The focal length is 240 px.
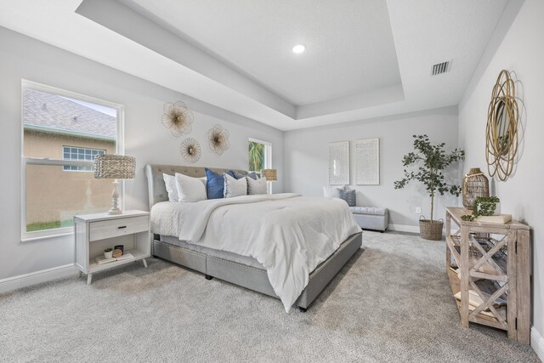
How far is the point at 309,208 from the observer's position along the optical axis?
2.49 metres

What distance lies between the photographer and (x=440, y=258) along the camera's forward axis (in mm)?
3061

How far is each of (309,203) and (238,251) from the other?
42.3 inches

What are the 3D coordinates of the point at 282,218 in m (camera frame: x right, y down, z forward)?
(0.09, 0.31, 2.01)

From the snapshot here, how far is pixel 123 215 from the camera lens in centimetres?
255

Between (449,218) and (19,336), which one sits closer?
(19,336)

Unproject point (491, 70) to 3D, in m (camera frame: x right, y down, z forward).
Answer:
(2.16, -1.09, 2.31)

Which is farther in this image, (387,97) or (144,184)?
(387,97)

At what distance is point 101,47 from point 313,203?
9.32 ft

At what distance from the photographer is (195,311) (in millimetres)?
1850

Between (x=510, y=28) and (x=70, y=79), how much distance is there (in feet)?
13.6

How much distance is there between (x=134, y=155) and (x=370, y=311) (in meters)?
3.25

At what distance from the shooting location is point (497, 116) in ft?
6.68

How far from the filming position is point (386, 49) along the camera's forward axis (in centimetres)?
304

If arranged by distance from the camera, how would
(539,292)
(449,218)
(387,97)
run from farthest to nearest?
1. (387,97)
2. (449,218)
3. (539,292)

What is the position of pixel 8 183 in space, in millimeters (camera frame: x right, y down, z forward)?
(-2469, 16, 2205)

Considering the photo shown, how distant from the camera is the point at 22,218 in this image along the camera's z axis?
2.29 m

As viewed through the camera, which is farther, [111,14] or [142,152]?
[142,152]

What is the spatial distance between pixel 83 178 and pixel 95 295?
4.57 ft

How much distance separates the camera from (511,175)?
182 centimetres

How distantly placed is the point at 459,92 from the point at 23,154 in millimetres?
5686

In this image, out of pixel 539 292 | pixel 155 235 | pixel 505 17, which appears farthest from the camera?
pixel 155 235

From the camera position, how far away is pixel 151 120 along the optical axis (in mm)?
3373
